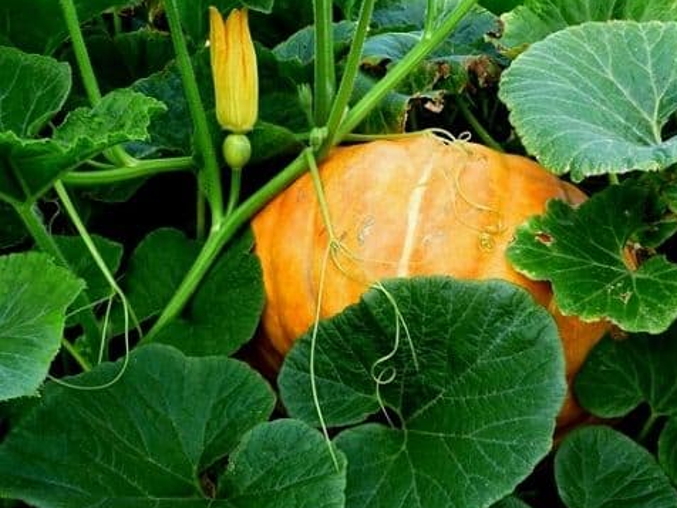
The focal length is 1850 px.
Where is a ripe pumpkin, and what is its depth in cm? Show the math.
Location: (406, 232)
Edge pixels: (258, 244), (585, 198)
Apparent size = sqrt((585 - 258)^2 + (244 - 198)^2) = 330 px
True size: about 31.2 cm
Depth = focal length * true size / apparent size = 1850 * 31.2 / 330 = 174.9 cm
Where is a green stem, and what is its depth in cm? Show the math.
Location: (224, 239)
Edge pixels: (142, 340), (297, 157)
Apparent size = sqrt((297 - 142)^2 + (340 - 157)^2) = 240 px
True size: about 23.4 cm
Depth = focal length * true size / apparent size = 1850 * 23.4 / 240 = 180.4 cm
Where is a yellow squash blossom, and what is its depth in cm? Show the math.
Location: (233, 70)
Edge pixels: (229, 14), (239, 133)
Apparent size = sqrt((239 - 229)^2 + (133 - 14)^2) = 119 px
True size: about 11.1 cm
Depth = focal length * true size / apparent size = 1850 * 11.1 / 119 = 172.6 cm
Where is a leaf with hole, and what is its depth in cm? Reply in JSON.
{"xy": [430, 403], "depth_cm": 162.7}
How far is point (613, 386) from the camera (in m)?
1.718
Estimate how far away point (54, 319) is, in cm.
151.3
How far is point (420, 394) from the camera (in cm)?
163.2
